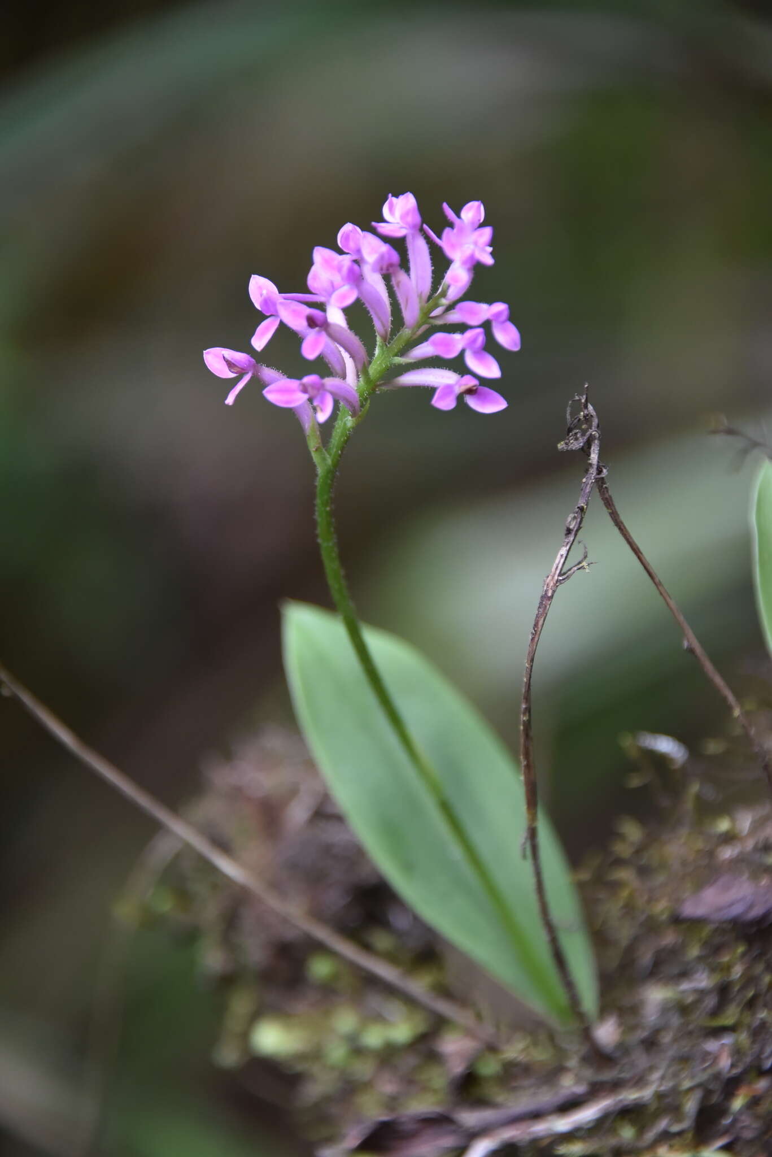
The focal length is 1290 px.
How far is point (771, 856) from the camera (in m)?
0.197
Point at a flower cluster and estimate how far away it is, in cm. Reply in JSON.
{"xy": [378, 298], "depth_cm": 17.8}
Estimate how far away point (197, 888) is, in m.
0.283
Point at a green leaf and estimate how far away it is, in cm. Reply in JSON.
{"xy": [419, 818], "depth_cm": 22.6}
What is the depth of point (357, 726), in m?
0.226
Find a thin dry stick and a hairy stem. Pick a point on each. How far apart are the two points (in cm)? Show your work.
Thin dry stick: pixel (557, 577), depth ≈ 17.3 cm
Hairy stem: pixel (356, 629), depth ≈ 18.3 cm
Gap across the image ≈ 2.8 cm
Depth gap = 18.3 − 17.3 = 1.0 cm
Total distance = √(gap across the image² + depth gap²) = √(2.8² + 1.0²) = 3.0 cm
